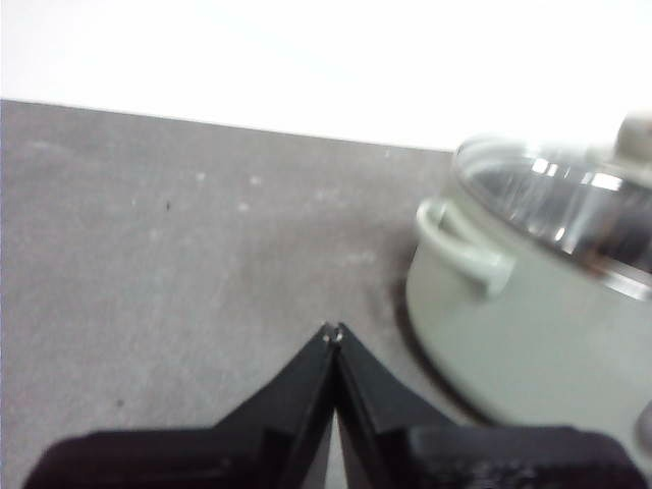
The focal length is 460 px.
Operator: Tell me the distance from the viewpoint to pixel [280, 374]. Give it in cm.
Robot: Estimated at 9.9 cm.
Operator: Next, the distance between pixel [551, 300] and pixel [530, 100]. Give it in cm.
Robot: About 65.5 cm, straight-line.
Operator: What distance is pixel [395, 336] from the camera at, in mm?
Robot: Around 372 mm.
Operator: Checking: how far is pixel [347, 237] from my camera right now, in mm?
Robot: It's 496 mm away.
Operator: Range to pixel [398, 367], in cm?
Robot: It's about 34.3 cm away.
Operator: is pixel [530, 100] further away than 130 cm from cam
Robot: No
